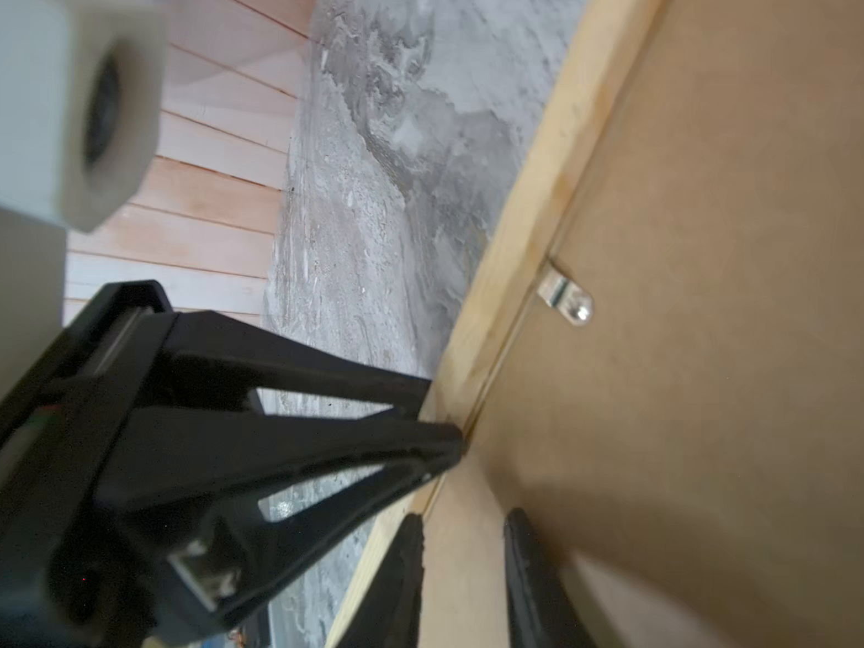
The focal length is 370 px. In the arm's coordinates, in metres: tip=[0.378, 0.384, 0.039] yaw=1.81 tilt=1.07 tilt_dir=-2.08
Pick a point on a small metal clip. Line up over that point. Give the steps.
Small metal clip: at (567, 297)
Where the gripper would land: (500, 520)
Error right in the image: about 0.028 m
Error up in the image: about 0.053 m
Image right, in the arm's axes = (cos(yaw), sin(yaw)) = (cos(1.81), sin(1.81)) = (-0.237, 0.972)
Image up, in the arm's axes = (-sin(yaw), cos(yaw)) = (-0.972, -0.237)
Move = error right * image right + error up * image up = 0.028 * (-0.237, 0.972) + 0.053 * (-0.972, -0.237) = (-0.058, 0.015) m
New position = tip + move = (0.378, 0.384) + (-0.058, 0.015) = (0.320, 0.399) m
Distance to move = sqrt((-0.058)^2 + 0.015^2) = 0.060 m
Lined up already (within 0.02 m)? 0.060 >= 0.02, so no
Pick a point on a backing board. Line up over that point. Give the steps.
Backing board: at (790, 283)
Where the gripper would land: (500, 520)
Error right in the image: about 0.068 m
Error up in the image: about 0.048 m
Image right, in the arm's axes = (cos(yaw), sin(yaw)) = (cos(1.81), sin(1.81)) = (-0.237, 0.972)
Image up, in the arm's axes = (-sin(yaw), cos(yaw)) = (-0.972, -0.237)
Move = error right * image right + error up * image up = 0.068 * (-0.237, 0.972) + 0.048 * (-0.972, -0.237) = (-0.063, 0.055) m
New position = tip + move = (0.378, 0.384) + (-0.063, 0.055) = (0.315, 0.439) m
Distance to move = sqrt((-0.063)^2 + 0.055^2) = 0.084 m
Lined up already (within 0.02 m)? 0.084 >= 0.02, so no
